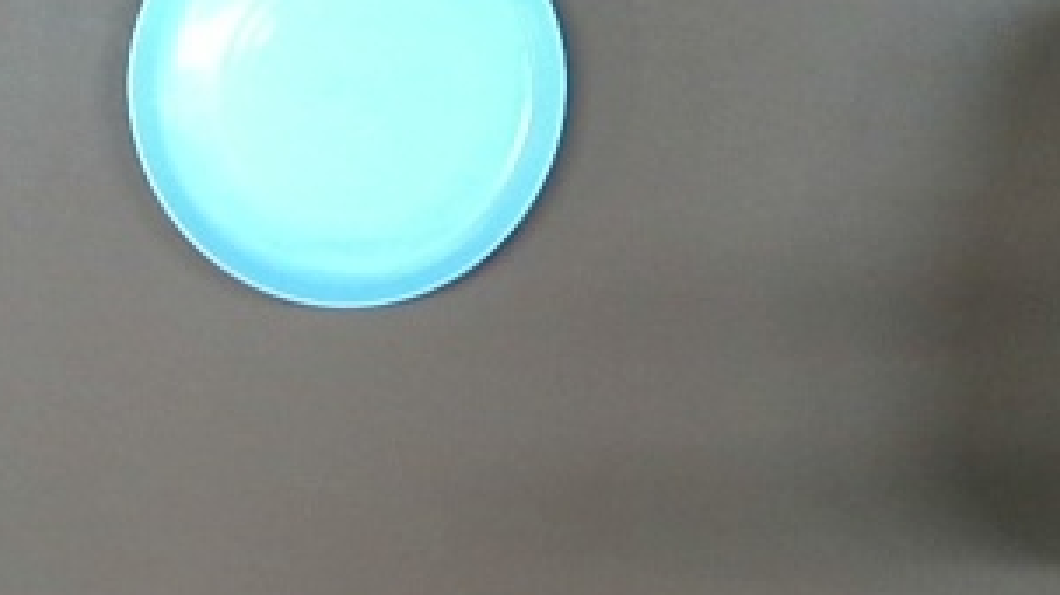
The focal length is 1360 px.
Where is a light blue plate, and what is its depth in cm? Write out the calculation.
Position in the image: (351, 47)
Edge pixels: (131, 84), (564, 84)
Size in pixels = 564 - 131 = 433 px
Real size ~ 18.4 cm
Depth = focal length * real size / size in pixels = 1360 * 18.4 / 433 = 57.8 cm
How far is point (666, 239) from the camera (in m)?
0.598
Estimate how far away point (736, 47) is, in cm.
58.2
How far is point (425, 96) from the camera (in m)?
0.583
